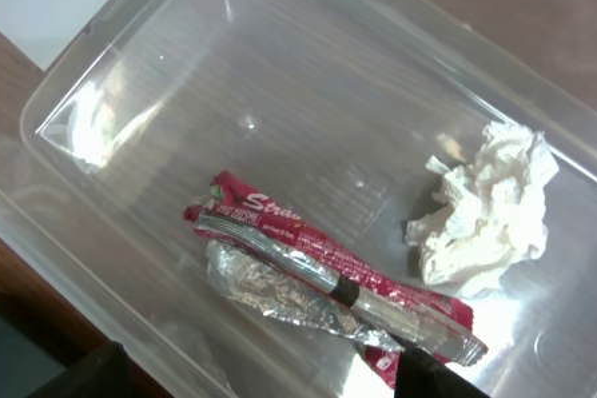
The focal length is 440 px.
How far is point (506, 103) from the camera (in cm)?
21.9
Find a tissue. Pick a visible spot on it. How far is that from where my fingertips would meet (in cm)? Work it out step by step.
Where the fingertips would meet: pixel (260, 365), depth ~ 9.5 cm
Tissue: pixel (484, 233), depth ~ 17.4 cm
Ahead = object depth - fingertip depth = 17.4 - 9.5 = 7.9 cm
Right of the fingertips ~ 8.9 cm
Down from the fingertips ~ -2.5 cm
Total distance = sqrt(ahead**2 + right**2 + down**2) = sqrt(7.9**2 + 8.9**2 + (-2.5)**2) = 12.2 cm
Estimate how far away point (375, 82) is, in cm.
22.7
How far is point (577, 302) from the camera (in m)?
0.203
